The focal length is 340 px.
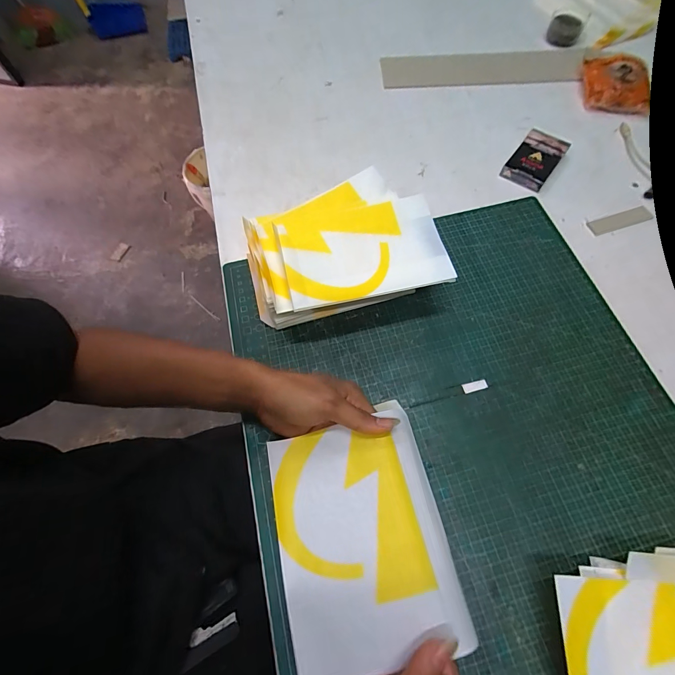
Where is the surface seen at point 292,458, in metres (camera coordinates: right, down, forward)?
(-0.041, 0.110, 0.310)

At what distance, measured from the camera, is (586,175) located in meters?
0.506

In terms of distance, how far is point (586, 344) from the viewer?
404mm

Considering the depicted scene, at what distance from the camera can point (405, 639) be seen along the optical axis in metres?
0.243

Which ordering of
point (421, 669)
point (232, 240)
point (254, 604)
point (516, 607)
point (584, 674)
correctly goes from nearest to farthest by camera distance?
point (421, 669)
point (584, 674)
point (516, 607)
point (254, 604)
point (232, 240)

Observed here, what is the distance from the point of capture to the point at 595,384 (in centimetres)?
38.4

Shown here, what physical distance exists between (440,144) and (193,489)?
1.998ft

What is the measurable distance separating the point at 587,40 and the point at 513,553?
0.838m

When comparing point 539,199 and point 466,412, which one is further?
point 539,199

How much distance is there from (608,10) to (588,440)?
2.613ft

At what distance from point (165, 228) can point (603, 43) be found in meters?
1.505

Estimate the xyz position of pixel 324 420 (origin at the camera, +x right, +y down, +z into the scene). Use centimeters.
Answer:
(-1.2, 7.1, 29.7)

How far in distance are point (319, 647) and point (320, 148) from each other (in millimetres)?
626

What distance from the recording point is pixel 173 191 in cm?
154.5

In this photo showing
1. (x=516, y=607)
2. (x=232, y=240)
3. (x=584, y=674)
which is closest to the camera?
(x=584, y=674)

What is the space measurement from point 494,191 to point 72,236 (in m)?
1.751

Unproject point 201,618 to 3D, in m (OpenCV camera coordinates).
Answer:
(-0.152, 0.314, 0.384)

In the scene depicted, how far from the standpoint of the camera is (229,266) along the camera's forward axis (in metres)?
0.472

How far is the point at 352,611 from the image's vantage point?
256 mm

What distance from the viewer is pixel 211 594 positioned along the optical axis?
396mm

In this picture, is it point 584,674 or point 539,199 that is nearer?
point 584,674

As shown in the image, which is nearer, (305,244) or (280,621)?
(280,621)

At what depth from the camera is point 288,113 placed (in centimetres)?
60.9
